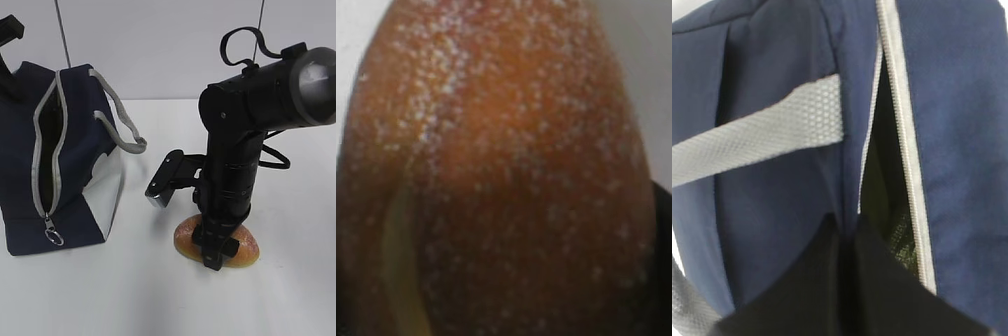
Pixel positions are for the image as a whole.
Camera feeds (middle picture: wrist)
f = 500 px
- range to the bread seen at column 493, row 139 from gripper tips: 0.046 m
